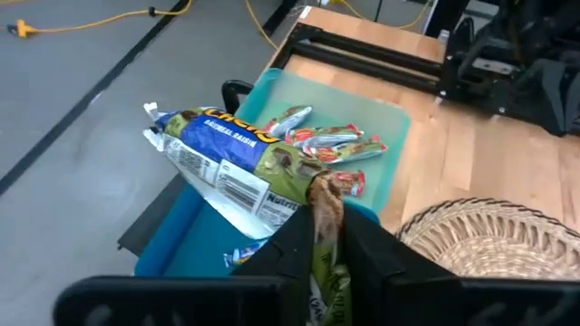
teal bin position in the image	(x=381, y=136)
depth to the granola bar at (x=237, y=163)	0.117 meters
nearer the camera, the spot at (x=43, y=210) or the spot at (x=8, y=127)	the spot at (x=43, y=210)
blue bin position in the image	(x=172, y=236)
